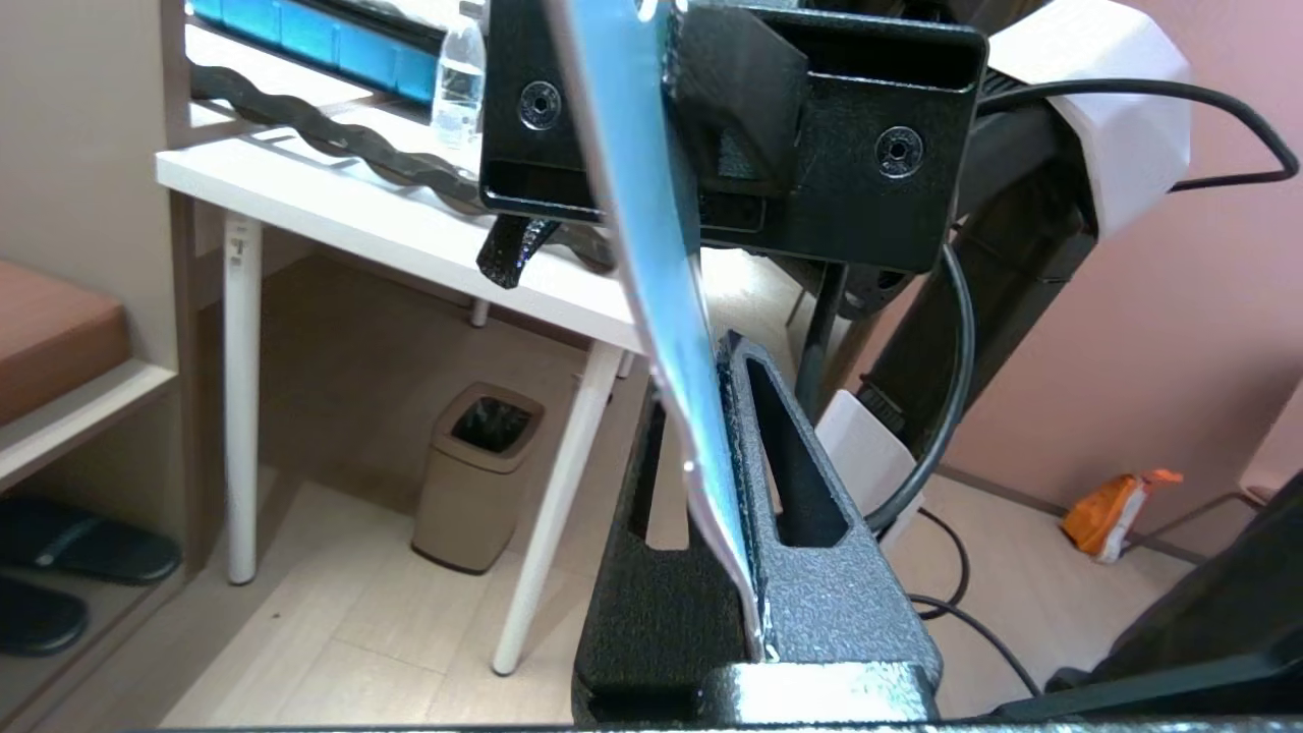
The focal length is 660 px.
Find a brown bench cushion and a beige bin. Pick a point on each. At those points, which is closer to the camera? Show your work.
Brown bench cushion: at (65, 342), depth ≈ 73.0 cm
Beige bin: at (486, 426), depth ≈ 120.2 cm
Depths: 73.0 < 120.2
Answer: brown bench cushion
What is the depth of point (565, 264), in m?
0.785
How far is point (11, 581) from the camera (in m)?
0.876
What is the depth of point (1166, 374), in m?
1.842
